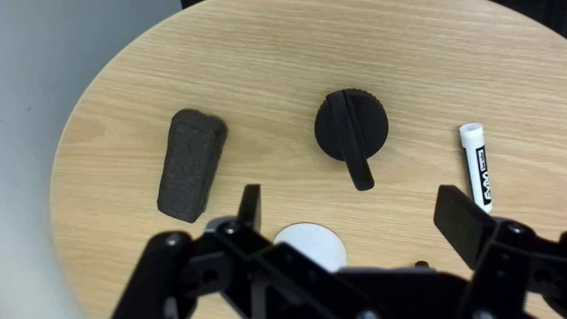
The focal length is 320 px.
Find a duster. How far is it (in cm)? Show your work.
Position in the image: (188, 170)
Opposite edges: (164, 158), (215, 173)
Span in the image = sqrt((215 - 164)^2 + (173 - 158)^2) = 53 px
True span: about 5.4 cm
Distance from the camera = focal length * true span / span in the image = 320 * 5.4 / 53 = 32.6 cm
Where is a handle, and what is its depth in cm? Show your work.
Position in the image: (352, 128)
Opposite edges: (314, 127), (381, 146)
Span in the image = sqrt((381 - 314)^2 + (146 - 127)^2) = 70 px
True span: about 6.4 cm
Distance from the camera = focal length * true span / span in the image = 320 * 6.4 / 70 = 29.3 cm
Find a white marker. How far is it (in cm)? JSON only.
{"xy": [477, 166], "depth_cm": 30.5}
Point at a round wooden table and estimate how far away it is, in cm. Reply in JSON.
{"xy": [101, 186], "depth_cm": 39.9}
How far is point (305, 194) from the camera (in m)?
0.36
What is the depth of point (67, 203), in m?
0.42
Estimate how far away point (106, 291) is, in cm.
48.6
